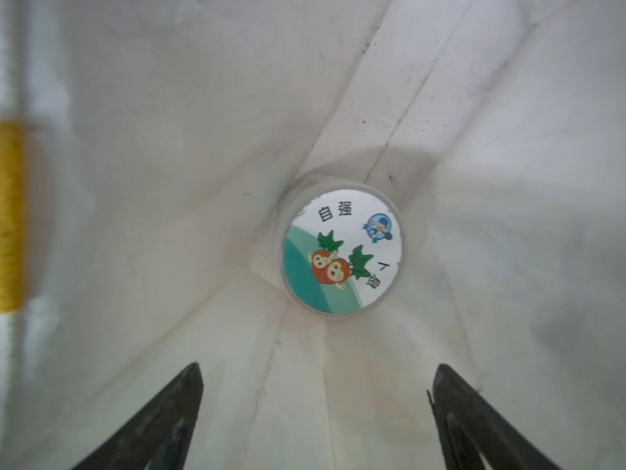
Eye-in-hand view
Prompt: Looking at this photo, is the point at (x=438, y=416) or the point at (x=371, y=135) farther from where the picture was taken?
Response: point at (x=371, y=135)

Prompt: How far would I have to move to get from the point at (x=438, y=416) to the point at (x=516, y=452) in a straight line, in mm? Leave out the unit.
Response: 35

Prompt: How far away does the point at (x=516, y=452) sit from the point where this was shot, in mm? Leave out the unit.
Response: 59

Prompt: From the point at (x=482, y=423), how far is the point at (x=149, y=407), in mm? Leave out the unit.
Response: 89

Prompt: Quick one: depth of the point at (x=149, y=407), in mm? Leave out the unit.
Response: 73

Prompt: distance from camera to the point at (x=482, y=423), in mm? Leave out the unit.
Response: 68

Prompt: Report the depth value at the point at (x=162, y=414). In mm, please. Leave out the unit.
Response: 73

